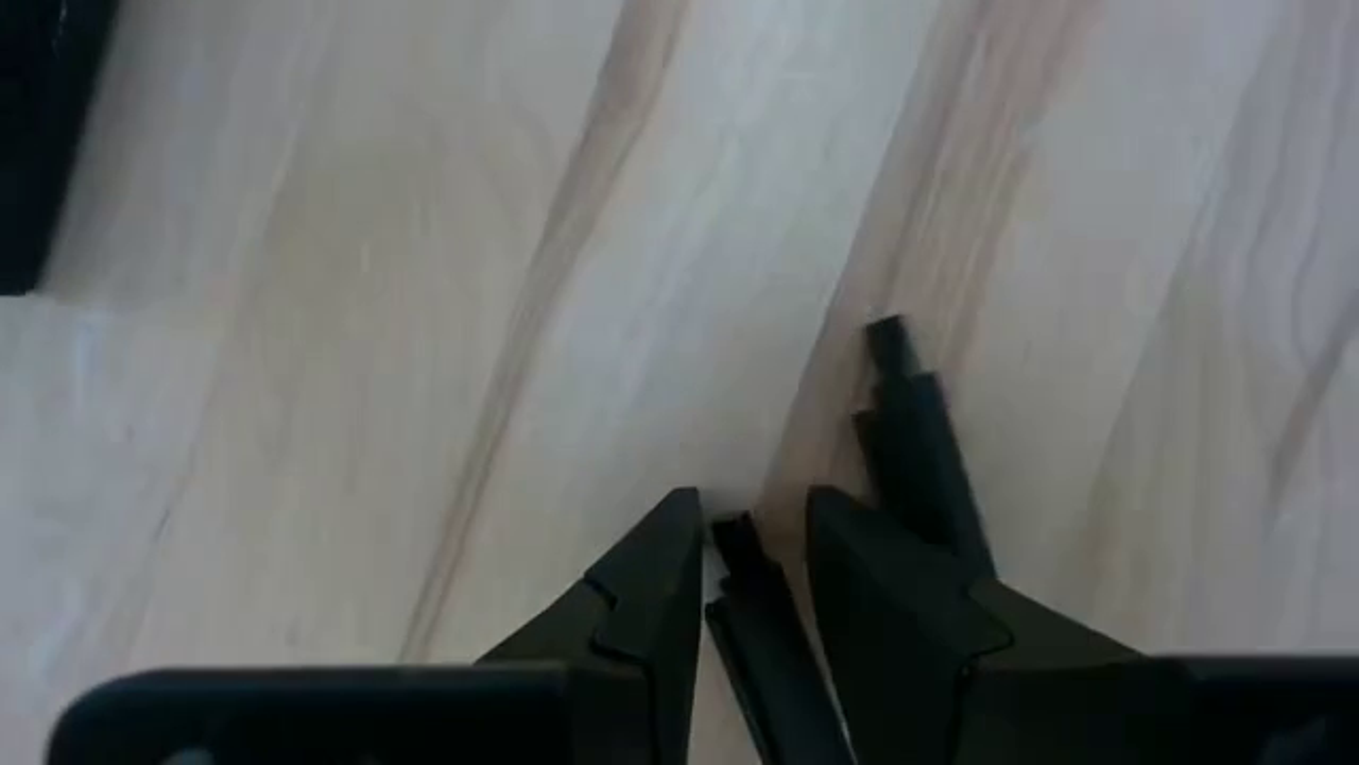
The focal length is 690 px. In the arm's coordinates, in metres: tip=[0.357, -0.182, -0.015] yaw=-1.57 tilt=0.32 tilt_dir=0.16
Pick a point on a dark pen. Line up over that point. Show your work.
Dark pen: pixel (748, 617)
Going straight down, the gripper lands at: (748, 510)
Error right in the picture: about -0.001 m
Error up in the picture: about -0.011 m
Picture right, in the arm's axes = (cos(yaw), sin(yaw)) = (cos(-1.57), sin(-1.57)) = (0.001, -1.000)
Picture up, in the arm's axes = (-sin(yaw), cos(yaw)) = (1.000, 0.001)
Move = error right * picture right + error up * picture up = -0.001 * (0.001, -1.000) + (-0.011) * (1.000, 0.001) = (-0.011, 0.001) m
Target = tip + move = (0.357, -0.182) + (-0.011, 0.001) = (0.346, -0.181) m
Length of the move = sqrt((-0.011)^2 + 0.001^2) = 0.011 m
Lined up to begin with (within 0.02 m)? 0.011 < 0.02, so yes
